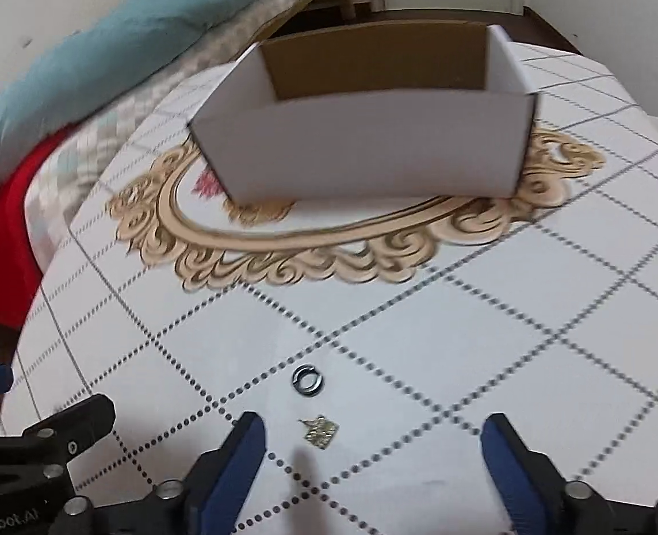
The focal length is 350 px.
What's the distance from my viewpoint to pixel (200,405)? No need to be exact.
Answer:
around 15cm
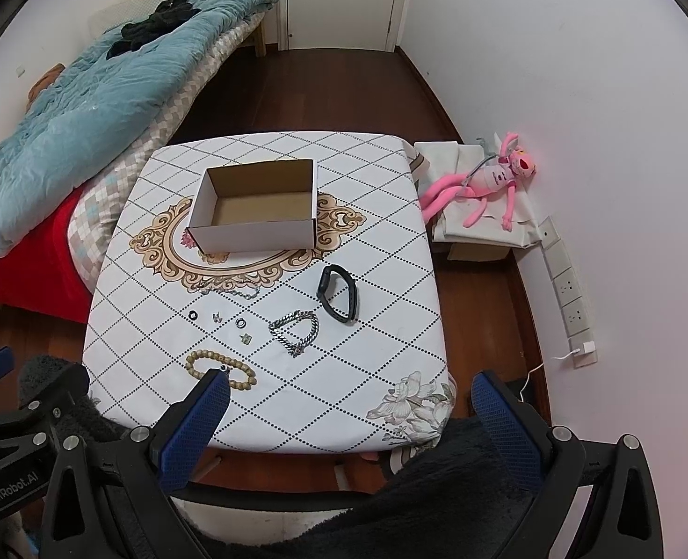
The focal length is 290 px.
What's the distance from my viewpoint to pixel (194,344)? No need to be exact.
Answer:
around 34cm
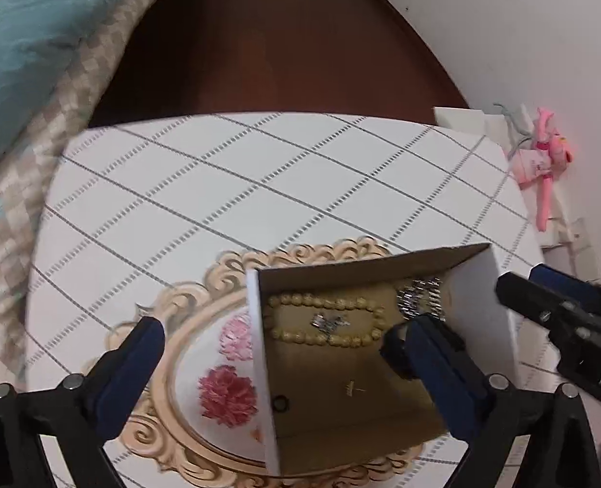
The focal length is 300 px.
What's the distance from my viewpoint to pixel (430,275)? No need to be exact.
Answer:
around 24cm
